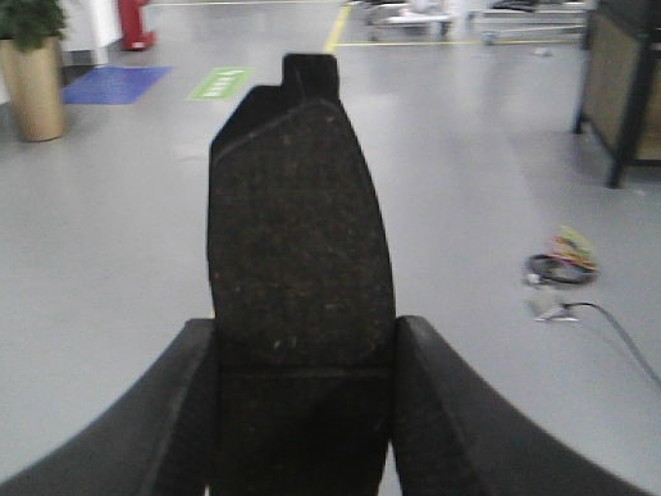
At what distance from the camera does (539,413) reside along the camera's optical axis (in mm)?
1587

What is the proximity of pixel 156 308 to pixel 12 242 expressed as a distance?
2.573 ft

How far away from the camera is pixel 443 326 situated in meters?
1.870

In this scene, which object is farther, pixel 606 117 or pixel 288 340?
pixel 606 117

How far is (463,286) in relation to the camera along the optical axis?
204.8 centimetres

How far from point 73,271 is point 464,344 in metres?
1.298

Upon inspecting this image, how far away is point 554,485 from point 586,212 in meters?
2.574

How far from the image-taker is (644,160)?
8.385 ft

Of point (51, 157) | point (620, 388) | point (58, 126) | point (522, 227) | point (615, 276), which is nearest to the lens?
point (620, 388)

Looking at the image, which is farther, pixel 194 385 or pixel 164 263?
pixel 164 263

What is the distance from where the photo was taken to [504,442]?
8.0 cm

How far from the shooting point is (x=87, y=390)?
1.642m

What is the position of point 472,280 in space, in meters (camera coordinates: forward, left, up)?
(2.082, -0.456, -0.103)

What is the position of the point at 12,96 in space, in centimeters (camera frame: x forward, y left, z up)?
(312.5, 161.6, 76.8)

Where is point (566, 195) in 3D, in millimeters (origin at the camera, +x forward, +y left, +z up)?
(2579, -945, 213)

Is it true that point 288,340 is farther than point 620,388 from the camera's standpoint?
No

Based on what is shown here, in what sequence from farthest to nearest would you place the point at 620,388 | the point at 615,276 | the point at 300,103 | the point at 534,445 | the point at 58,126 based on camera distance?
the point at 58,126
the point at 615,276
the point at 620,388
the point at 300,103
the point at 534,445

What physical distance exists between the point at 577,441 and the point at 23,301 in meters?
1.624

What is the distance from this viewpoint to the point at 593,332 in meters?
1.848

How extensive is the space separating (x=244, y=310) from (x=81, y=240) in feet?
7.779

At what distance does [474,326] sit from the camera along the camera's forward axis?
6.161 ft

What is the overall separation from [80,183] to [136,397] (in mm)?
2878

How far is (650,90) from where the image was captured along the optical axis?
94.52 inches
